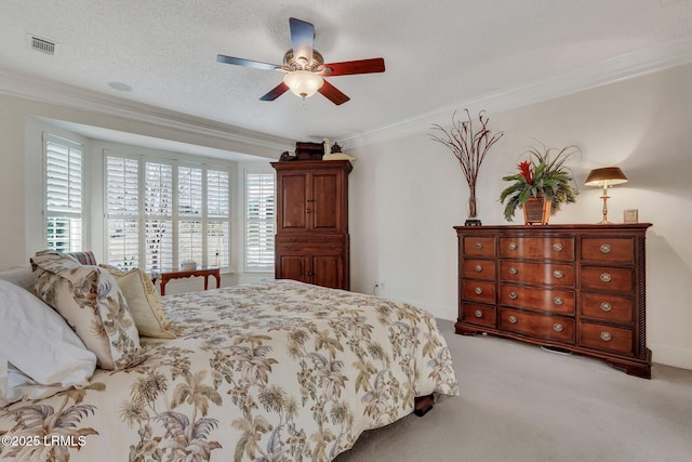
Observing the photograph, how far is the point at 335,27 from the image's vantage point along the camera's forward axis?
7.63 ft

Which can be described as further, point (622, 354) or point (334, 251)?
point (334, 251)

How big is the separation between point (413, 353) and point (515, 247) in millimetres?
1828

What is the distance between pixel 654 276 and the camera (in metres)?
2.73

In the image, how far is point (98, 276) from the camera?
3.69 feet

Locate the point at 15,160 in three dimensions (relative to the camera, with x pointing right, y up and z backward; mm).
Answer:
(-3210, 683, -3105)

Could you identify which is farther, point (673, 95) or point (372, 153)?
point (372, 153)

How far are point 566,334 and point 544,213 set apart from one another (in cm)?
108

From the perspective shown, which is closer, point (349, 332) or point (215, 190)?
point (349, 332)

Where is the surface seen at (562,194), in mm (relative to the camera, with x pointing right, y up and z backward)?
(1940, 329, -2859)

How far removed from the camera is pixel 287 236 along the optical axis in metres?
4.80

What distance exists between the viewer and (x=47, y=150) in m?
3.45

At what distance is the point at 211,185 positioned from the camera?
5.20 metres

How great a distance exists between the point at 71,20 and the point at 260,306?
2429mm

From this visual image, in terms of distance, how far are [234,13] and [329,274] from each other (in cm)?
332

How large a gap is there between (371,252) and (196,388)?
3.96 m

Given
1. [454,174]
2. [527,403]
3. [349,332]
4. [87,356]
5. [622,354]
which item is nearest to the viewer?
[87,356]

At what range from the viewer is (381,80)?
317cm

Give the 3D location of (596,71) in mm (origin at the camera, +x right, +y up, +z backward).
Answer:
(2301, 1461, -2938)

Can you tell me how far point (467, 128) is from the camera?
3889mm

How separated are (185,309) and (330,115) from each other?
3095 millimetres

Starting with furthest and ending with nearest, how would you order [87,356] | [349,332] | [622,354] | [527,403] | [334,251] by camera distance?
[334,251] → [622,354] → [527,403] → [349,332] → [87,356]

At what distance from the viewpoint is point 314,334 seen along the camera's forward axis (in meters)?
1.49
